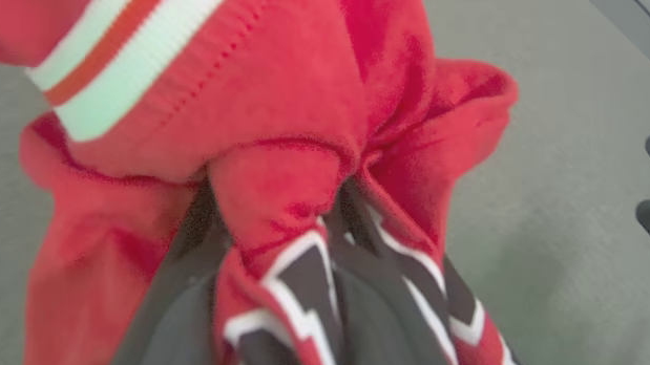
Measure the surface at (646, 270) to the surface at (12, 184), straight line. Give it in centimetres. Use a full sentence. The vector from the surface at (646, 270) to the surface at (12, 184) has a length of 43.5 cm.
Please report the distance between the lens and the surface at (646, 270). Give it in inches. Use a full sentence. The surface at (646, 270) appears at a camera distance of 16.1 in.
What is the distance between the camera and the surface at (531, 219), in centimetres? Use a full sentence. The camera is separated from the surface at (531, 219) by 38.4 cm.
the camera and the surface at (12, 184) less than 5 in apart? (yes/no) no
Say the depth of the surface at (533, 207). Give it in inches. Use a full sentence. The surface at (533, 207) lies at roughly 15.4 in from the camera.
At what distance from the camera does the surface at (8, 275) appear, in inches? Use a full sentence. The surface at (8, 275) appears at a camera distance of 8.8 in.
